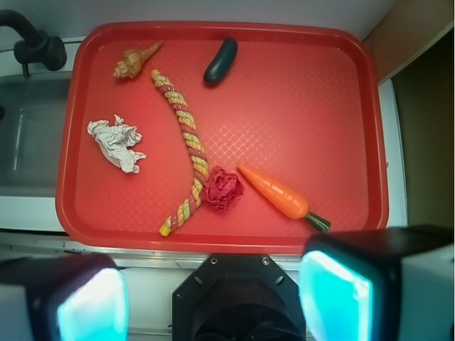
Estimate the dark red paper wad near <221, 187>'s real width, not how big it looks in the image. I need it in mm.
39mm

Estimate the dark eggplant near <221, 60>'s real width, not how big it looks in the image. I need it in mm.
23mm

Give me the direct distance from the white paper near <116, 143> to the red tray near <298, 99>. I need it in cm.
22.9cm

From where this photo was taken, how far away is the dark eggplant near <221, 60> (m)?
0.283m

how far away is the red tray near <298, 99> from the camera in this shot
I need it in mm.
298mm

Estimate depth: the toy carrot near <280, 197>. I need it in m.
0.261m

